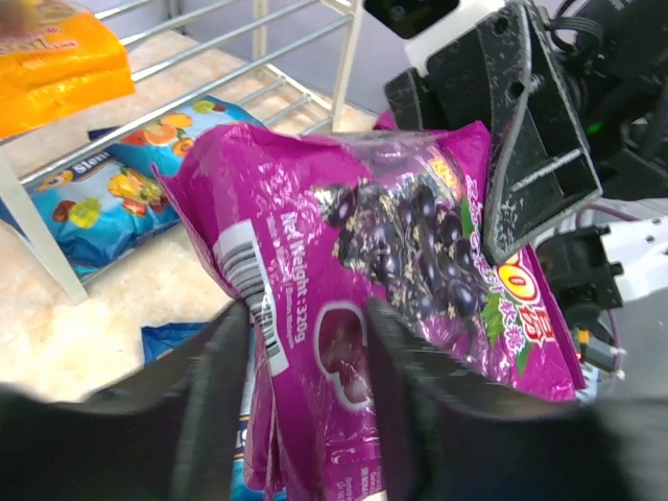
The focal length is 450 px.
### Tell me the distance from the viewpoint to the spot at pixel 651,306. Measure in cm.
The spot at pixel 651,306 sits about 62.1cm away.

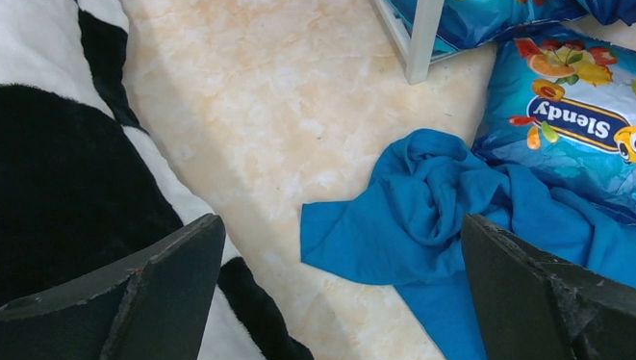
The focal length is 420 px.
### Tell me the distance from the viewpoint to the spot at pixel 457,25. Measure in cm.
The spot at pixel 457,25 sits about 36.6cm away.

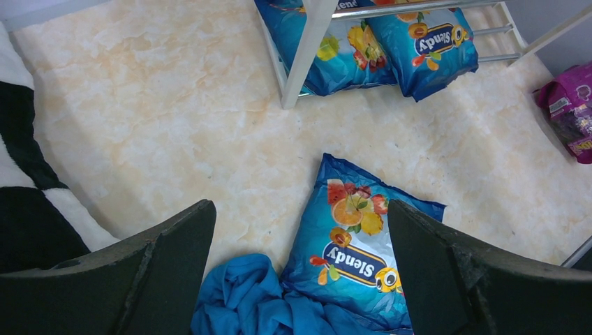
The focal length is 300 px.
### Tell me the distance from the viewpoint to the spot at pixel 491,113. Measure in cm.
The spot at pixel 491,113 sits about 52.8cm away.

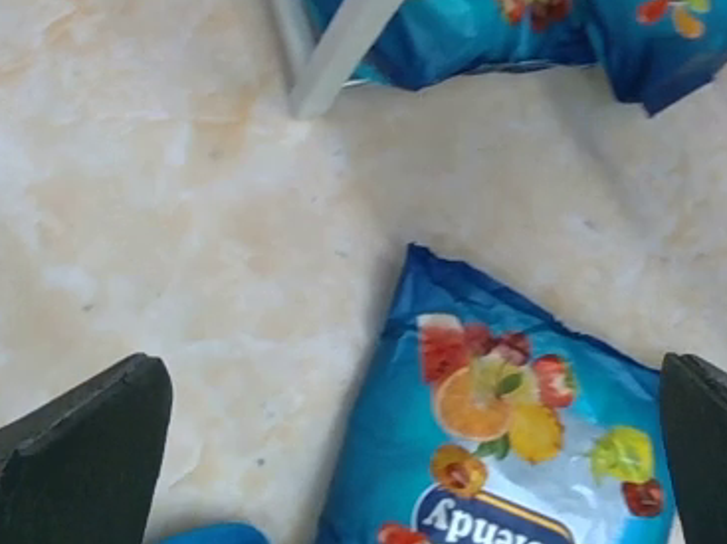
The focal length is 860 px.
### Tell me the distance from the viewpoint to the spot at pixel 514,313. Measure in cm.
The spot at pixel 514,313 sits about 45.4cm away.

